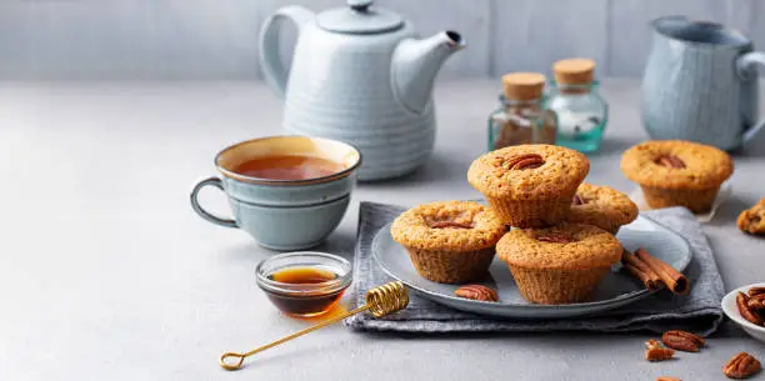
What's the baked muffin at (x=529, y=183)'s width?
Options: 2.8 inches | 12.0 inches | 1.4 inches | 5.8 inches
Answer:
2.8 inches
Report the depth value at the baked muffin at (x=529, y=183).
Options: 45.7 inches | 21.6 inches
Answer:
45.7 inches
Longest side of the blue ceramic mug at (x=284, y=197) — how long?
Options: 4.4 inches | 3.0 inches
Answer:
4.4 inches
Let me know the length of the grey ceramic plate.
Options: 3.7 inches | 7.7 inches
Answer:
7.7 inches
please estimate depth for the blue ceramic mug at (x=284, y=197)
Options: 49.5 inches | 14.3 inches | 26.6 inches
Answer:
49.5 inches
